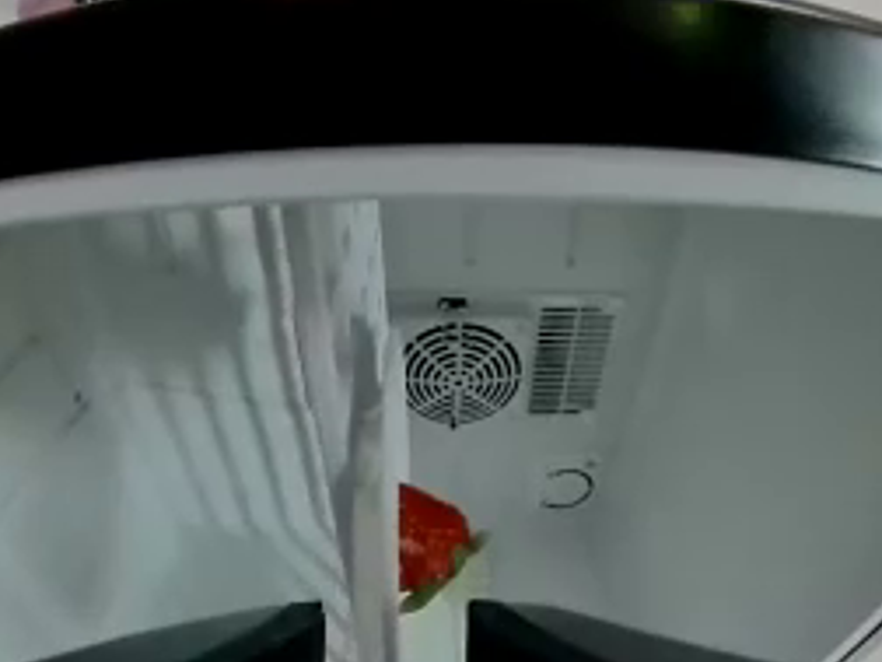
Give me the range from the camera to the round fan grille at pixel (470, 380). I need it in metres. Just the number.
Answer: 0.325
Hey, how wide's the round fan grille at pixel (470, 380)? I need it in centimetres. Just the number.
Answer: 7.2
